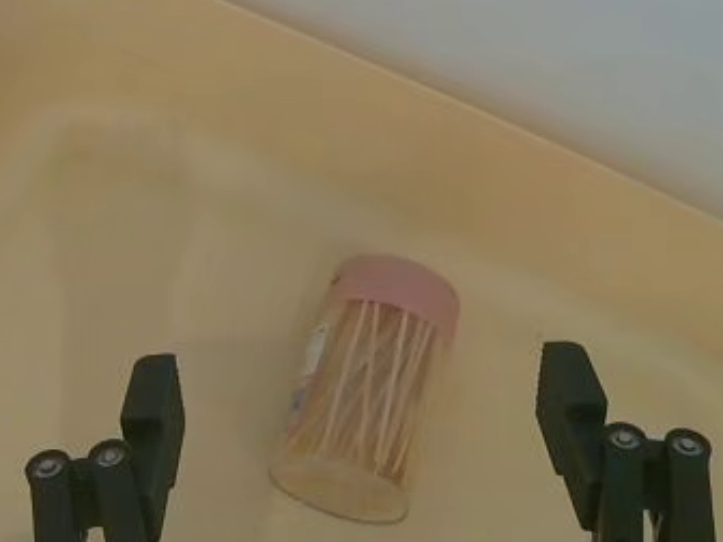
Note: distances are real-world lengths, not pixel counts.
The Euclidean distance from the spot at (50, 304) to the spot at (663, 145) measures 22.0 cm.
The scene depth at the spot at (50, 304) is 29.0 cm.
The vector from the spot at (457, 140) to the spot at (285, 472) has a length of 12.6 cm.
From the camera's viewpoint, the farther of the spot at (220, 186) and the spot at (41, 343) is the spot at (220, 186).
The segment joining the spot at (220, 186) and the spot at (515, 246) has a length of 11.7 cm.
